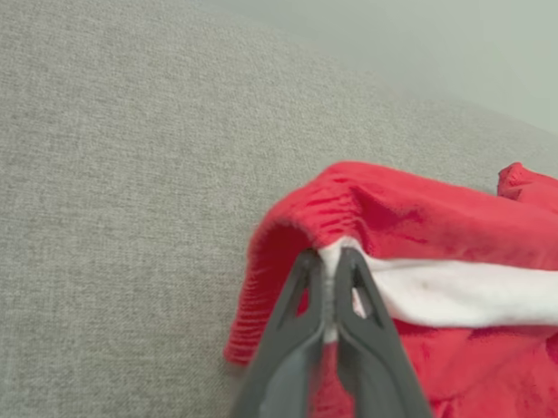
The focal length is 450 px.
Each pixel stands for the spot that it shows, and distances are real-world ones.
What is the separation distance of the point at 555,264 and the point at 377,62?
2.233 feet

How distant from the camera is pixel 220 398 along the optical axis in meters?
0.141

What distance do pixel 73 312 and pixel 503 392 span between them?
0.478ft

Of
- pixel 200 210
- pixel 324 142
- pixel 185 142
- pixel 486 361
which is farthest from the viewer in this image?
pixel 324 142

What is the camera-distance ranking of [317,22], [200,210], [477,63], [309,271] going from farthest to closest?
[477,63]
[317,22]
[200,210]
[309,271]

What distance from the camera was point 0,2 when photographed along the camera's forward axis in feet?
0.782

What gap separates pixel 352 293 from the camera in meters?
0.086

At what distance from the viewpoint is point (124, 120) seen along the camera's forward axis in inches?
8.24

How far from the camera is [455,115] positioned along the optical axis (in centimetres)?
41.4

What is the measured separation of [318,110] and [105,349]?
204mm

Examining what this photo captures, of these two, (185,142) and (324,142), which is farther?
(324,142)

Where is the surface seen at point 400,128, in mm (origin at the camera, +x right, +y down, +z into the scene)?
(91, -60, 328)

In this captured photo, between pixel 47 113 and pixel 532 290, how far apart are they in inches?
7.86

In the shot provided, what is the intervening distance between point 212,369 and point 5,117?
0.129m

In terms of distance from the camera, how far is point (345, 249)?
3.76 inches

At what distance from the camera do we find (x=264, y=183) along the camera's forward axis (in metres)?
0.217

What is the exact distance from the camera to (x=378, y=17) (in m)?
0.718

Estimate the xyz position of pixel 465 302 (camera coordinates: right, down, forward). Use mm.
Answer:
(55, 27, 125)

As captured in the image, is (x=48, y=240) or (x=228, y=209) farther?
(x=228, y=209)

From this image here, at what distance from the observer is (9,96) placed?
192mm

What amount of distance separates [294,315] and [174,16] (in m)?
0.285

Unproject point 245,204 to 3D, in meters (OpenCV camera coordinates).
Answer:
(-0.015, -0.002, 0.202)

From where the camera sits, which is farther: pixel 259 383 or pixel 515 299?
pixel 515 299
